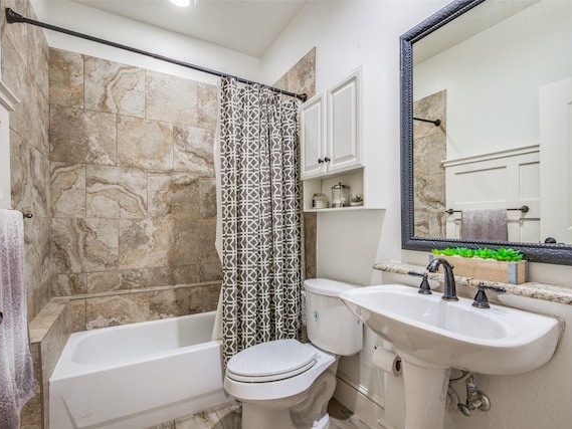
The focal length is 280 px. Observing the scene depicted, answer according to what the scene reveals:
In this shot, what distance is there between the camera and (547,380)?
88cm

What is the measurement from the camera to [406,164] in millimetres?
1365

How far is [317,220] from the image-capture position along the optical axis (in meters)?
2.05

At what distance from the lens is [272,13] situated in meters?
2.25

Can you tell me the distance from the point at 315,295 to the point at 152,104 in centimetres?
202

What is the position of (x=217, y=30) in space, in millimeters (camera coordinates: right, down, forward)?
(-581, -1576, 2450)

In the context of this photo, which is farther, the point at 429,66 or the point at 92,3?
the point at 92,3

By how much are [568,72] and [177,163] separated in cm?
245

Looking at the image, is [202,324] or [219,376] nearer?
[219,376]

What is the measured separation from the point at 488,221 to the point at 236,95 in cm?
155

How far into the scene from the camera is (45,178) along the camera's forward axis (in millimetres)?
1987

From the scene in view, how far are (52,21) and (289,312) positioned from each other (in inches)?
105

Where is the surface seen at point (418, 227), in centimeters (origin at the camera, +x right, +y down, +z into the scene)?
(64, 6, 134)

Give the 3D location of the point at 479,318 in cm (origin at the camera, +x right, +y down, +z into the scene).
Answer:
(65, 35, 92)

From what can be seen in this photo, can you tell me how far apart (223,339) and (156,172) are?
146 centimetres

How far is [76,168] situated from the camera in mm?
2172

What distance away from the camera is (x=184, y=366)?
174cm

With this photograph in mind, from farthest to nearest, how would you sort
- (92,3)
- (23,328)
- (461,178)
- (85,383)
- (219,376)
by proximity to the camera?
(92,3), (219,376), (85,383), (461,178), (23,328)

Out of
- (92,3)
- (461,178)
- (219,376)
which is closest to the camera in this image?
(461,178)

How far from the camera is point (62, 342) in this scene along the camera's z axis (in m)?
1.80

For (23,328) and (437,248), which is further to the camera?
(437,248)

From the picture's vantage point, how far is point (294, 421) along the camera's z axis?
61.9 inches

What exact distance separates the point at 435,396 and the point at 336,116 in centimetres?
138
